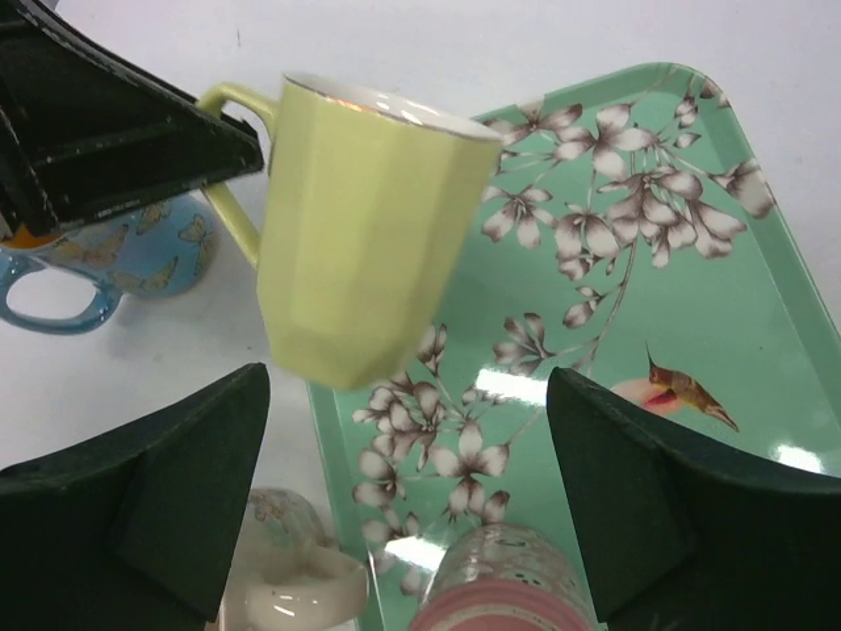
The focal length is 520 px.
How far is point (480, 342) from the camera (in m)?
0.333
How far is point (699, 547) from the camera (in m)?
0.072
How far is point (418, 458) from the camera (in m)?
0.324
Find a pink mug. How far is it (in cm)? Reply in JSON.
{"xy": [501, 581], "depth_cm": 20.1}
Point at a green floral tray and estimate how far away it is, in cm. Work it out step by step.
Pixel: (632, 257)
Edge pixels: (315, 415), (797, 253)
Apparent size = √((797 − 315)² + (415 − 253)²) = 508 px
Physical size ≈ 30.8 cm
Distance from the camera = focal length × physical size ÷ apparent size = 520 × 30.8 ÷ 508 = 31.5 cm
